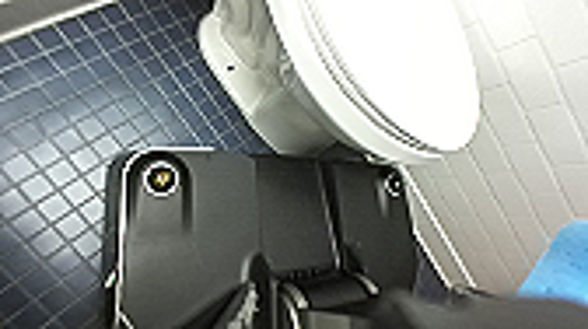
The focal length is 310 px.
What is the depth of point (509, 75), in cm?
68.8
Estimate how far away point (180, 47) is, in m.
0.841
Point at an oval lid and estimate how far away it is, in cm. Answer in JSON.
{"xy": [393, 43], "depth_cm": 53.6}
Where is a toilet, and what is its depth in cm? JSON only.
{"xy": [344, 71], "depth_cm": 50.3}
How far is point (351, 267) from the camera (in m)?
0.652
